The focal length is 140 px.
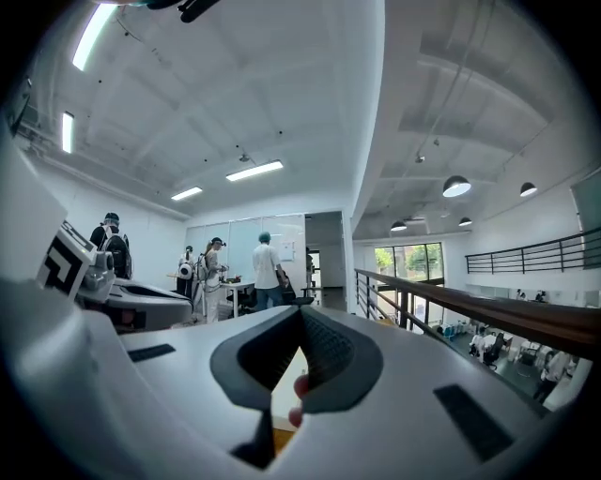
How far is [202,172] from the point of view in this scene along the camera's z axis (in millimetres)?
3356

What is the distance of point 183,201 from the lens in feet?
13.675

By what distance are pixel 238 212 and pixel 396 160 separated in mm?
4358

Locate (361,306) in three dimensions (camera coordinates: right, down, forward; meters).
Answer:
(1.299, 1.498, 2.695)

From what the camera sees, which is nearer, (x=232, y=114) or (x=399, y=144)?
(x=232, y=114)

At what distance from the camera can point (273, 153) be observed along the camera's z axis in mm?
2959

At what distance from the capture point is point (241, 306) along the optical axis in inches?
113.55

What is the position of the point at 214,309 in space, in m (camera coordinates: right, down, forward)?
(-1.591, 1.377, 2.217)

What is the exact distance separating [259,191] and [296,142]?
5.529 ft

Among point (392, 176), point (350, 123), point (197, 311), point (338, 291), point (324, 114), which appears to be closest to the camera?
point (350, 123)

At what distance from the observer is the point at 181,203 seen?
407.7 centimetres

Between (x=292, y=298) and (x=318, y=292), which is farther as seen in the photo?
(x=318, y=292)

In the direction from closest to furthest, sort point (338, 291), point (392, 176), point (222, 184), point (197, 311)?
point (197, 311) < point (392, 176) < point (222, 184) < point (338, 291)

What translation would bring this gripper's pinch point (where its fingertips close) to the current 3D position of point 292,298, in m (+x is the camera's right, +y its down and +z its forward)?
(-0.150, 1.237, 2.651)

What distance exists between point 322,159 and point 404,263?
5.564m

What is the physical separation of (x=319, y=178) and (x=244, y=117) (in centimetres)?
216.6

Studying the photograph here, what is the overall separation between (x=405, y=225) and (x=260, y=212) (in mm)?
4535

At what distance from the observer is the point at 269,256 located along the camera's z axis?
2.310 m

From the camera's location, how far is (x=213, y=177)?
11.741 ft

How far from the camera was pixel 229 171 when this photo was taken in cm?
339.7

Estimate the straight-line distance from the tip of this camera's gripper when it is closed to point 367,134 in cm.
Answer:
154.0

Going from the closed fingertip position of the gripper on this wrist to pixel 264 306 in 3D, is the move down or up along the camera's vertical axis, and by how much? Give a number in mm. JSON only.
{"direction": "down", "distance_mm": 1178}

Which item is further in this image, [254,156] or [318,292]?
[318,292]

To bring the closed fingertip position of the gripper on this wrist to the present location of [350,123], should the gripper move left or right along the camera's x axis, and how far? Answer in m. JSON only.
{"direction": "right", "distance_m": 0.782}

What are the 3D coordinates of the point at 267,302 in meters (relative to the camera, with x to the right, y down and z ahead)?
(-0.582, 1.174, 2.325)

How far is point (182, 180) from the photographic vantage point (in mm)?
3526

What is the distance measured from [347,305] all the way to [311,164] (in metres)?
3.421
